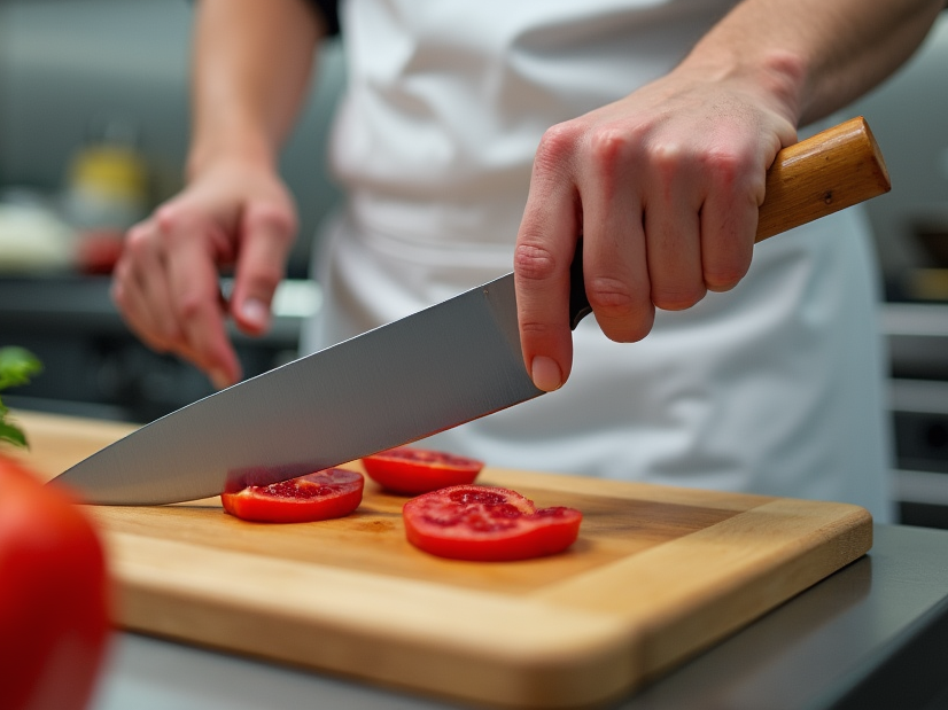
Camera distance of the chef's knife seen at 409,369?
30.4 inches.
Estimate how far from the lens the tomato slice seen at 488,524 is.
26.3 inches.
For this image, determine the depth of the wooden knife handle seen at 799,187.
27.3 inches.
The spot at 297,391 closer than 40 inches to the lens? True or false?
True.
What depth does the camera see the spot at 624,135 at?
26.7 inches.
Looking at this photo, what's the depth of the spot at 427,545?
26.3 inches.
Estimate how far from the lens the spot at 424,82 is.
40.8 inches.
